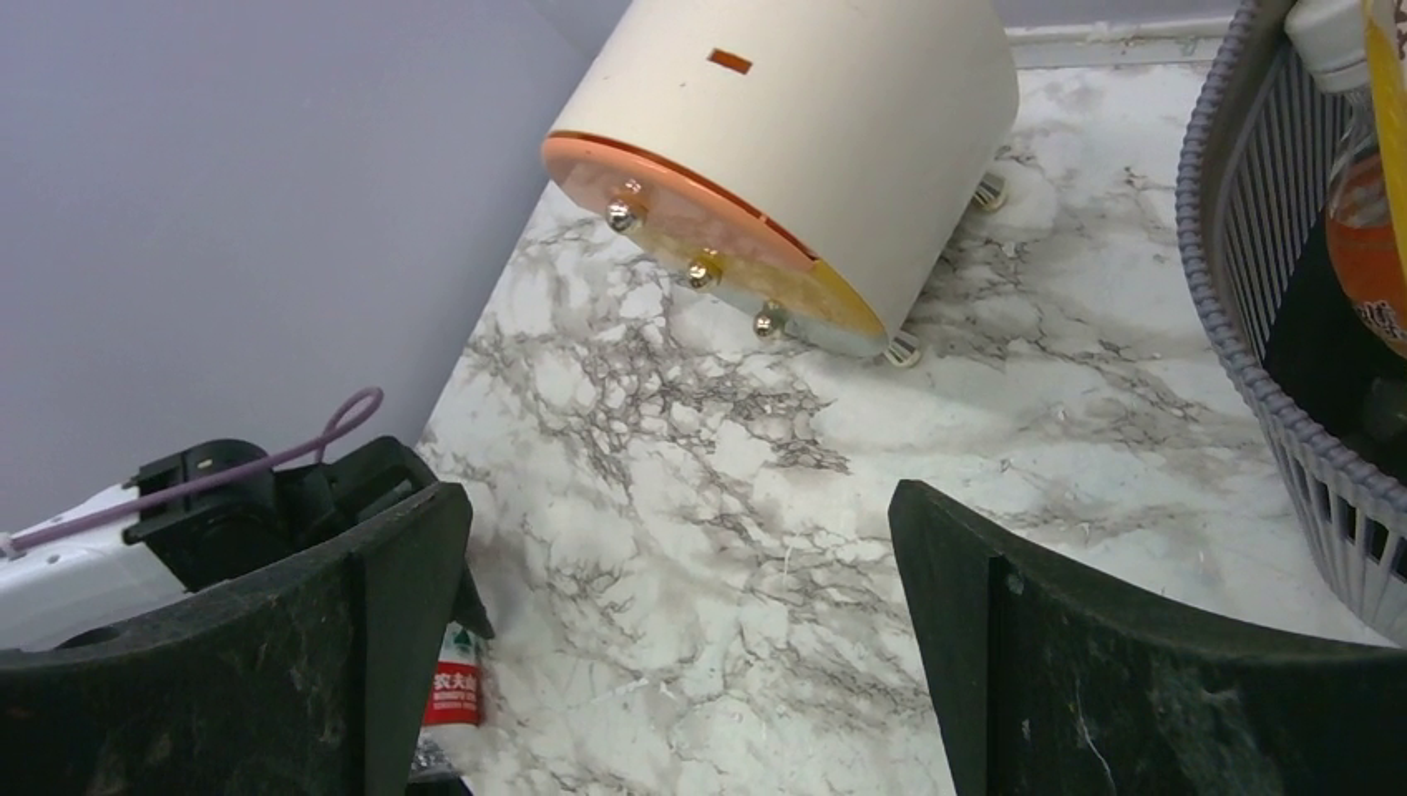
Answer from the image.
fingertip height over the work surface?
32.9 cm
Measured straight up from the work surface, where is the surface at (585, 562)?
0.0 cm
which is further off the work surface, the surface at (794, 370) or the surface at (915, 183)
The surface at (915, 183)
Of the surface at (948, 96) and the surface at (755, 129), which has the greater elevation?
The surface at (755, 129)
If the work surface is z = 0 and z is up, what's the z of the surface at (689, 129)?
24.3 cm
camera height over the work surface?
44.0 cm
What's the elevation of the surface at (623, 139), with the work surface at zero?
25.4 cm
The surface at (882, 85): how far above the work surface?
18.9 cm
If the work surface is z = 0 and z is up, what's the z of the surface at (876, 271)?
13.3 cm
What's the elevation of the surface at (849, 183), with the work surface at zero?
18.0 cm
